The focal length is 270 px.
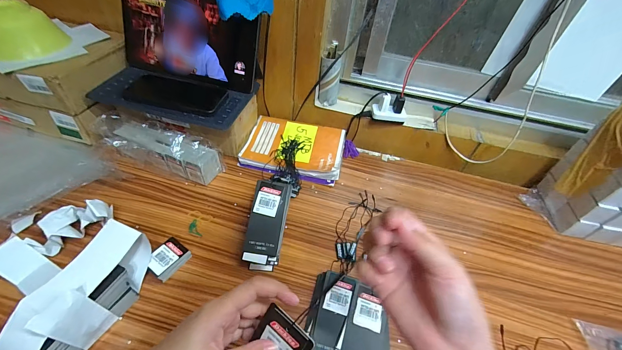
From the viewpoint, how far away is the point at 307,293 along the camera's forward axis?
0.395 meters

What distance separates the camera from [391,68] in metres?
0.655

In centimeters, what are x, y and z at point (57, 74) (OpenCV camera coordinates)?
(-41.4, -16.4, 44.3)

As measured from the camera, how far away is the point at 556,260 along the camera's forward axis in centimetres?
46.7

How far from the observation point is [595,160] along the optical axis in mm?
457

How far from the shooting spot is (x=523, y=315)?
399mm

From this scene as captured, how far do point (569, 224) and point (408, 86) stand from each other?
400 mm

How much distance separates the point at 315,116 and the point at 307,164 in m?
0.131

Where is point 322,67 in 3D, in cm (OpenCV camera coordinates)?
(2.3, -21.7, 54.7)

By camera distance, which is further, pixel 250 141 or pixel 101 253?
pixel 250 141

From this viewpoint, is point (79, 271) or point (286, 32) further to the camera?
point (286, 32)

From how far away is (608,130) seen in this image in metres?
0.445

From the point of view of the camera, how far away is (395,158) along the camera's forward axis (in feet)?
2.006

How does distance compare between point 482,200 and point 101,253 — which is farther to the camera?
point 482,200

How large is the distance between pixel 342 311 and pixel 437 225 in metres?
0.249

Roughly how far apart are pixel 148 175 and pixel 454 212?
1.914 feet

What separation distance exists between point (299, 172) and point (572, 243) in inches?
20.22

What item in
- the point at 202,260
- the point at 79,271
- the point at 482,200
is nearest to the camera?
the point at 79,271

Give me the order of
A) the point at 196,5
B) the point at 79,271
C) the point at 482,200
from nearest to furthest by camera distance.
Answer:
the point at 79,271
the point at 196,5
the point at 482,200

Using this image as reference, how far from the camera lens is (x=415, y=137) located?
23.36 inches

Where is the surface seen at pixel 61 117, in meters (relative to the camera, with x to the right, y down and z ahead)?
(-0.478, -0.111, 0.519)

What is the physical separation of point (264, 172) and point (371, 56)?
334mm

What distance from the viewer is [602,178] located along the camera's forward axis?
0.440 meters
